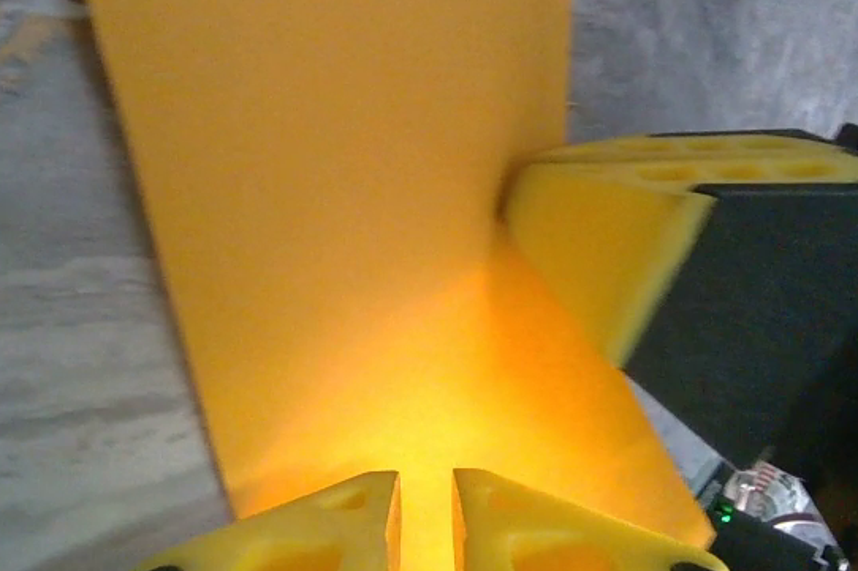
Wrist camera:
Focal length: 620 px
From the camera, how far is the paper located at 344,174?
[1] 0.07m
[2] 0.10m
[2]

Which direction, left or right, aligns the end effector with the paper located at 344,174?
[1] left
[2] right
[1]

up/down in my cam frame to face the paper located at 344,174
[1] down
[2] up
[2]

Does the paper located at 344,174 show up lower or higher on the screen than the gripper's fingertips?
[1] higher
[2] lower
[1]

